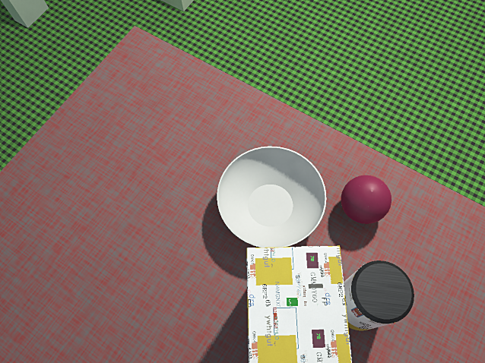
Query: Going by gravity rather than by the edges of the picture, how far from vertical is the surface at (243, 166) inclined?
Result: 40 degrees
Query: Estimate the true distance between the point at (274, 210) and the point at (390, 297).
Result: 21.3 centimetres
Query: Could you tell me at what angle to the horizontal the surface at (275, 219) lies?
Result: 0 degrees
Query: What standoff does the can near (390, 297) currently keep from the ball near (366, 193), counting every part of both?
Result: 7.0 centimetres
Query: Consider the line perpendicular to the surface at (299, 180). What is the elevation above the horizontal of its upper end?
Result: 51 degrees
